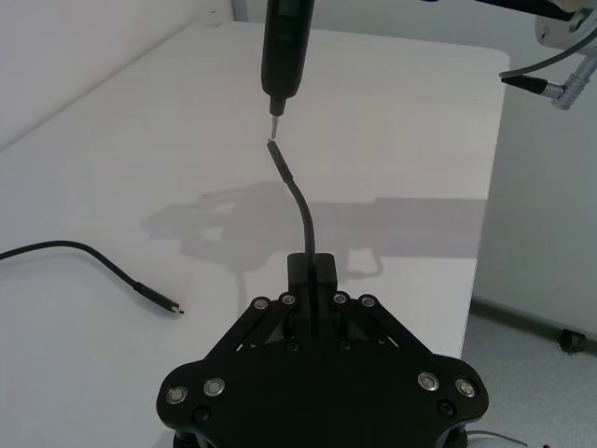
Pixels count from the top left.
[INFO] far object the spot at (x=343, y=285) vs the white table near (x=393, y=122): white table near (x=393, y=122)
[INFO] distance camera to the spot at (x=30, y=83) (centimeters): 41
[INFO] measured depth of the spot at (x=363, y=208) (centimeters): 33
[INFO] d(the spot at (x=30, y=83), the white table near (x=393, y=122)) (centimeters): 41
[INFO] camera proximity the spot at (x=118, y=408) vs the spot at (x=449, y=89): spot at (x=118, y=408)
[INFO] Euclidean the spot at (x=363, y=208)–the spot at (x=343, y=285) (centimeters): 9
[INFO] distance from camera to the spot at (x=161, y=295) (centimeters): 26
